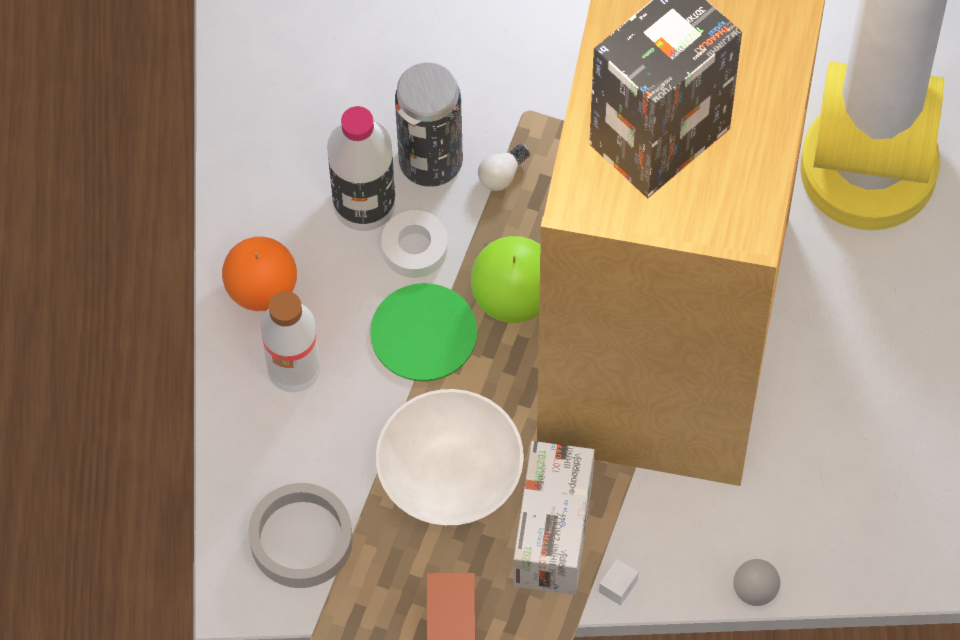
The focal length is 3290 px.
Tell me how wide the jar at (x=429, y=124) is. I'd put it at 0.2 feet.
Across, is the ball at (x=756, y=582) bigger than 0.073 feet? Yes
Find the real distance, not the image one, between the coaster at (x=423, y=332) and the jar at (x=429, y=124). Approximately 0.7 feet.
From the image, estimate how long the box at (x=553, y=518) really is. My estimate is 0.4 feet.
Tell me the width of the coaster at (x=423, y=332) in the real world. It measures about 0.3 feet.
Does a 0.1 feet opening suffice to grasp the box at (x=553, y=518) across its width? No
